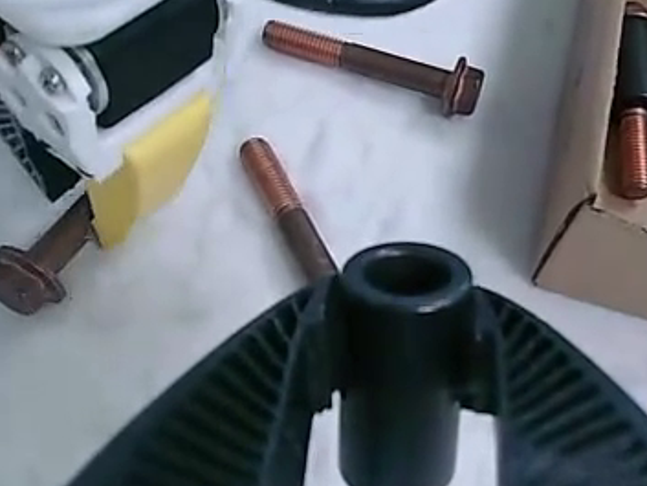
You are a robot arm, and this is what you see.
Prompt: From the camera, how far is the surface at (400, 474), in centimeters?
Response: I'd say 13.8 centimeters.

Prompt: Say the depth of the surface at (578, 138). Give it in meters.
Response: Around 0.226 meters.

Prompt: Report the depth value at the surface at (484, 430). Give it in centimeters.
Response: About 22.1 centimeters.

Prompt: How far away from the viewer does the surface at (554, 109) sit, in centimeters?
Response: Estimated at 27.5 centimeters.

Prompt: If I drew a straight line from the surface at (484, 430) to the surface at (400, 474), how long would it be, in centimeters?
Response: It comes to 9.0 centimeters.

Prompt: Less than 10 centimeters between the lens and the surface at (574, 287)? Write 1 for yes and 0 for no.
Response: 0

